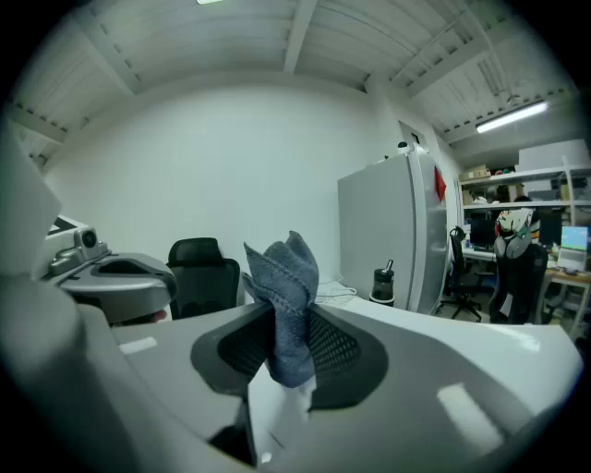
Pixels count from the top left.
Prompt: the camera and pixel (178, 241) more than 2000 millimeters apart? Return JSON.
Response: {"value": false}

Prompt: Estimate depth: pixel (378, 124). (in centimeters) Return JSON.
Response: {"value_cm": 108.1}

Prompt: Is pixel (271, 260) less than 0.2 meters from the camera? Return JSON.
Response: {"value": true}

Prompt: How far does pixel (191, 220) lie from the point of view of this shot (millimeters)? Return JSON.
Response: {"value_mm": 814}

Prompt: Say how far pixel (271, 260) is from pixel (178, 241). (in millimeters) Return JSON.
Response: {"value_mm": 962}

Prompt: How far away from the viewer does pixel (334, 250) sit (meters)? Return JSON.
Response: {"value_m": 1.044}

